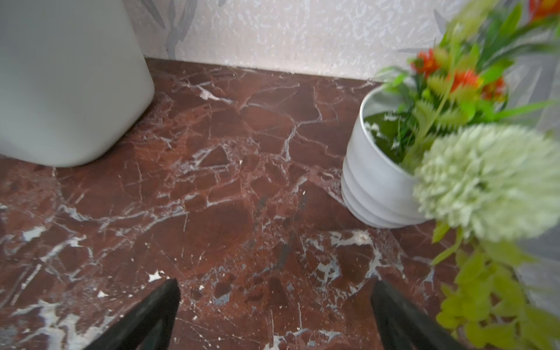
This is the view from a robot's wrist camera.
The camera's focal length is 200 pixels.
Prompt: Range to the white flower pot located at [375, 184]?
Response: That's 179 mm.

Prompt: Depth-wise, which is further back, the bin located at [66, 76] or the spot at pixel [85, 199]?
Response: I'd go with the spot at pixel [85, 199].

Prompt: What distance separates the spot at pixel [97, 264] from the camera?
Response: About 212 mm.

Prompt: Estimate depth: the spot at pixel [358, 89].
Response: About 400 mm.

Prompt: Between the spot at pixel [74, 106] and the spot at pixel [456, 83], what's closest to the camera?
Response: I'd say the spot at pixel [456, 83].

